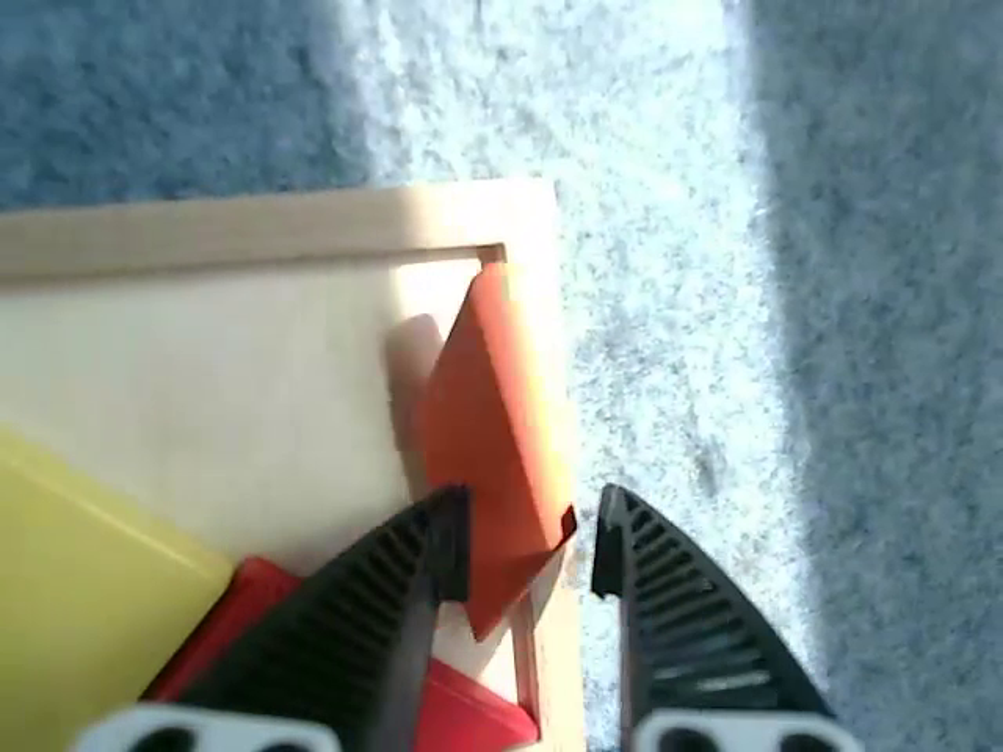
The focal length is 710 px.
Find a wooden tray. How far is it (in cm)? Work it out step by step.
Pixel: (196, 353)
Edges: (270, 197), (294, 570)
Size in the image = √((294 - 270)² + (570 - 197)²) = 374 px
Actual size ≈ 6.6 cm
Depth = focal length × actual size / size in the image = 710 × 6.6 / 374 = 12.5 cm
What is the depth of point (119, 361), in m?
0.114
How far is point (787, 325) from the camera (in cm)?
15.2
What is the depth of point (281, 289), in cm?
11.9
